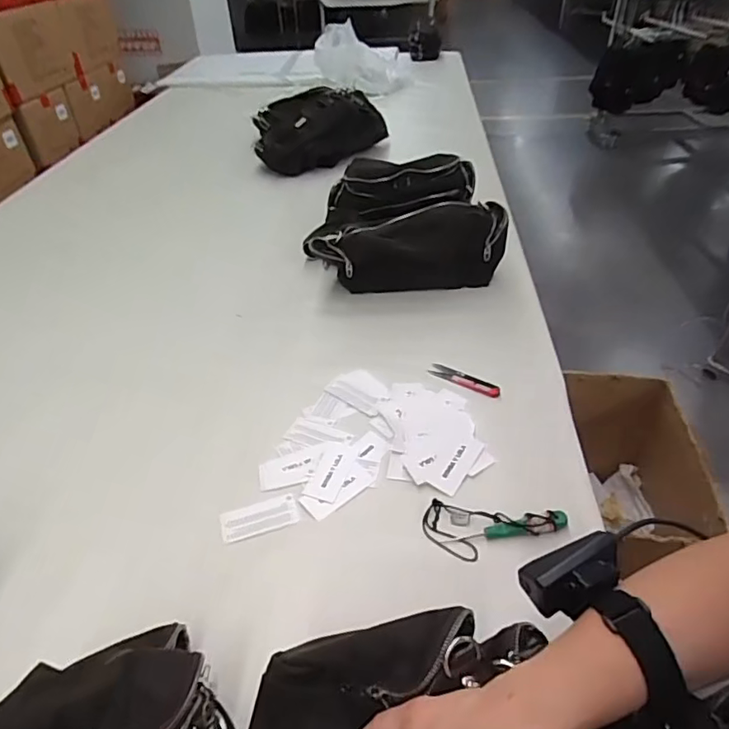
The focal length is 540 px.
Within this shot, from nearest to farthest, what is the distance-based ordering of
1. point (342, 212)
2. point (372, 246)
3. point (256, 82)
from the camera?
point (372, 246), point (342, 212), point (256, 82)

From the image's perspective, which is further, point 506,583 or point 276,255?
point 276,255

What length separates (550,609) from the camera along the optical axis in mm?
379

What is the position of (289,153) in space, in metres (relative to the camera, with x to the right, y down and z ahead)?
(-0.204, -0.577, 1.470)

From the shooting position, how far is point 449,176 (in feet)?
3.561

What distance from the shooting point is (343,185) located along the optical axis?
3.685 ft

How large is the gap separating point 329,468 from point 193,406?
0.754ft

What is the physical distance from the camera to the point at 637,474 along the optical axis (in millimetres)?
1298

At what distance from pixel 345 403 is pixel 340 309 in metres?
0.228

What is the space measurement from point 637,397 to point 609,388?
0.065 metres

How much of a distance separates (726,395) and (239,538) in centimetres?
206.5

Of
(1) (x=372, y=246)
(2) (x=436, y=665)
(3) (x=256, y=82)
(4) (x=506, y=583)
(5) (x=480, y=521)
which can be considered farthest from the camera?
(3) (x=256, y=82)

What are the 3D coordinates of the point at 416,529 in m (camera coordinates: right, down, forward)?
(0.056, 0.178, 0.579)

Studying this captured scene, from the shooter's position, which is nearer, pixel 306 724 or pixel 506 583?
pixel 306 724

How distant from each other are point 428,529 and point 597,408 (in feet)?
2.700

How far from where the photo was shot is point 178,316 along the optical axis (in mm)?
899

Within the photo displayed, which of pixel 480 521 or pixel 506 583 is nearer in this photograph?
pixel 506 583

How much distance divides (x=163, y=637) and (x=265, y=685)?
0.126 m

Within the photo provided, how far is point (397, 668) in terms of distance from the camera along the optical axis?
1.199ft

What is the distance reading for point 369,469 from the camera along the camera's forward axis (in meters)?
0.646

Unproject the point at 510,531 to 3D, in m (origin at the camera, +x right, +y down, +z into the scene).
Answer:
(0.153, 0.175, 0.563)

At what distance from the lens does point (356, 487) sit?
0.623 metres

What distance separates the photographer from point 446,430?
673 mm
